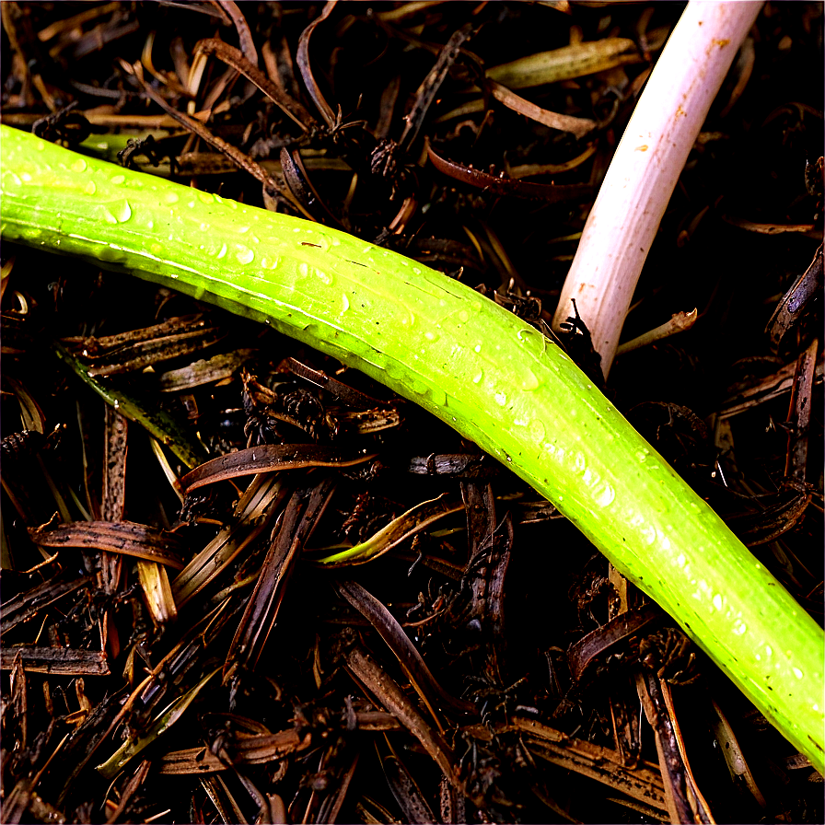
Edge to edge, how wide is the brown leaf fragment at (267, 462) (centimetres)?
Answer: 0.4 centimetres
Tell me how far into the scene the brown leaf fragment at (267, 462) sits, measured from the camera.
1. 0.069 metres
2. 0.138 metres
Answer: 2
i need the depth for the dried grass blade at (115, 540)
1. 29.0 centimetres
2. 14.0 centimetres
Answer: 2
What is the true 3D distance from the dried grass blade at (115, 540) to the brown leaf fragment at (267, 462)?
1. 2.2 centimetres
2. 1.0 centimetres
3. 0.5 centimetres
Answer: 1
